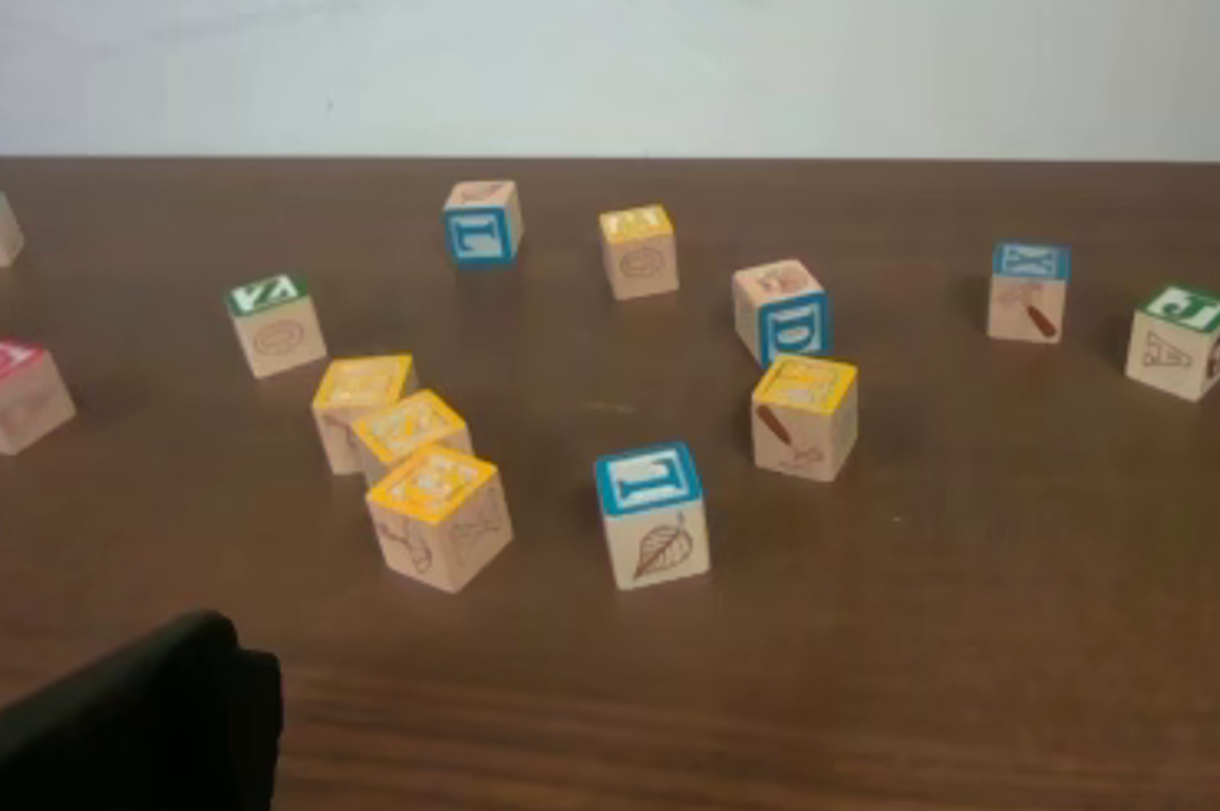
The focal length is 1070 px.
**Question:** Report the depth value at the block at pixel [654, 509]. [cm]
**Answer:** 32.5 cm

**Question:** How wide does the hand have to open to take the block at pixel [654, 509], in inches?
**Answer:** 1.2 in

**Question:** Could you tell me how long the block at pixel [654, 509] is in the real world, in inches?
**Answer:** 1.7 in

